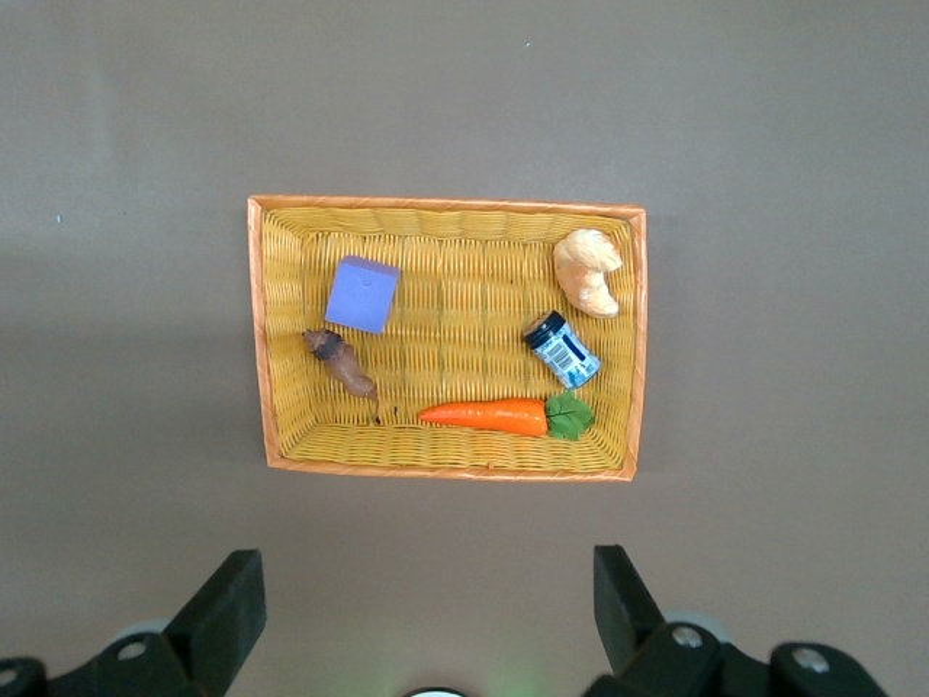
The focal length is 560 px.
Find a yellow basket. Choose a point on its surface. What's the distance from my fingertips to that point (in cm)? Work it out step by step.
Where the fingertips would meet: pixel (431, 555), depth ≈ 16.4 cm
Yellow basket: pixel (276, 349), depth ≈ 58.7 cm
Forward = object depth − fingertip depth = 58.7 − 16.4 = 42.3 cm
Right of the fingertips ≈ -18.9 cm
Down from the fingertips ≈ -6.1 cm
Total distance = √(forward² + right² + down²) = √(42.3² + (-18.9)² + (-6.1)²) = 46.7 cm
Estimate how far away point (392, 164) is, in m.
0.602
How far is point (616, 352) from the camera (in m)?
0.599
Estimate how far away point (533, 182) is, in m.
0.603
